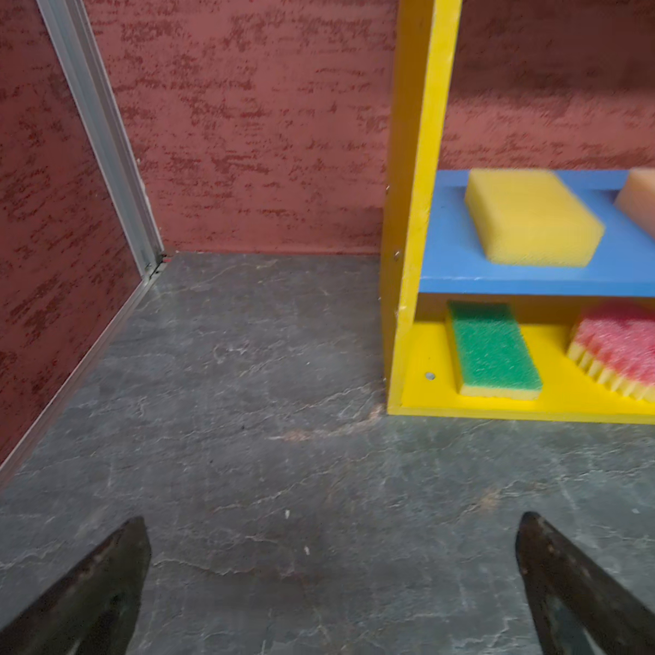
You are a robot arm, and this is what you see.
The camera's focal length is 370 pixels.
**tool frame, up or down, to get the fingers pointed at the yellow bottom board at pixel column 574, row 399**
down

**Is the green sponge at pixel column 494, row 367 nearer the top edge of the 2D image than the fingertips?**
yes

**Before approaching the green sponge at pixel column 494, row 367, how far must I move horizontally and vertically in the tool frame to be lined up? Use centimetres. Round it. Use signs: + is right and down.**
[+15, +10]

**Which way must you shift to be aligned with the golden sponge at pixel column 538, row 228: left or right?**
right

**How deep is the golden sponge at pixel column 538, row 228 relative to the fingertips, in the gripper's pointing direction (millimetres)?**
182

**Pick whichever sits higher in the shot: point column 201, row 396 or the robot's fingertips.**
point column 201, row 396

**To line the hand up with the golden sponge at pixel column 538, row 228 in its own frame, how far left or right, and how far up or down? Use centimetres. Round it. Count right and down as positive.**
[+14, -3]

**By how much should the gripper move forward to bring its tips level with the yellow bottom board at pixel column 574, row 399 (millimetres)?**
210

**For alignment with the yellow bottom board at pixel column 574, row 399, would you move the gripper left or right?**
right

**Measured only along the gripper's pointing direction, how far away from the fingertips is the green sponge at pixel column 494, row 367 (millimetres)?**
227

